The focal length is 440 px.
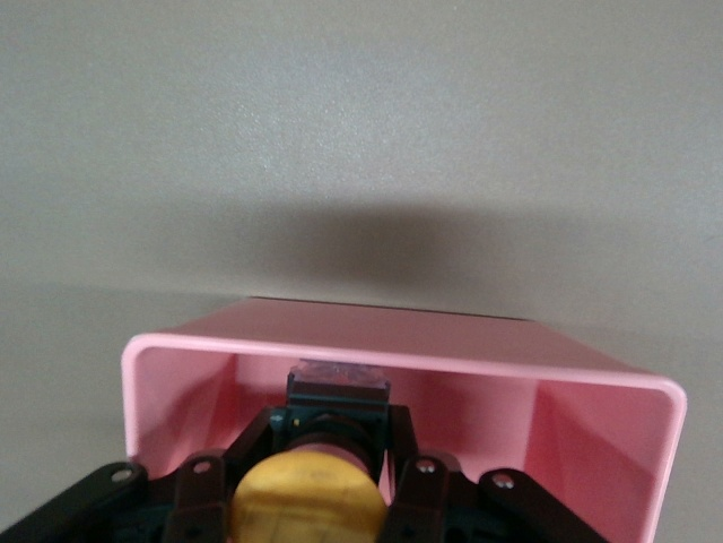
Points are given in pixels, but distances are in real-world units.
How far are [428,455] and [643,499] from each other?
59mm

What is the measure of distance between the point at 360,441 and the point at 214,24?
0.155 metres

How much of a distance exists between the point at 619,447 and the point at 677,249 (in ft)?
0.297

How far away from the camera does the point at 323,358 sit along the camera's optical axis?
11.6cm

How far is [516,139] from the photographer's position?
0.546 ft

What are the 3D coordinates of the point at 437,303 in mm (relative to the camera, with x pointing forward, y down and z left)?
(179, 12, -30)

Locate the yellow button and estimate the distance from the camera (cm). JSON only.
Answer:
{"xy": [308, 502], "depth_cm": 10.0}

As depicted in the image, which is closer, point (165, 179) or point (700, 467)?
point (165, 179)

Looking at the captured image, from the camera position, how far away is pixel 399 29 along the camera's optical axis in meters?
0.160

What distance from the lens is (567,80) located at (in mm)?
162

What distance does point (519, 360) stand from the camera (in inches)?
4.60

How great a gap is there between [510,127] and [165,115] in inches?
5.19

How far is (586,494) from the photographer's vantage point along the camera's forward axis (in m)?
0.143

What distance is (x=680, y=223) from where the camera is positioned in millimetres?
171

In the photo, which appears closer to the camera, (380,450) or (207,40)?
(380,450)

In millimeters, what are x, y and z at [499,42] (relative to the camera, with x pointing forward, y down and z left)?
(160, -85, -50)

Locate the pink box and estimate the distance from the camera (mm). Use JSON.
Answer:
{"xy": [384, 338], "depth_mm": 131}

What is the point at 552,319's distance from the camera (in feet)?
0.589

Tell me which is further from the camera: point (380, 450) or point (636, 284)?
point (636, 284)
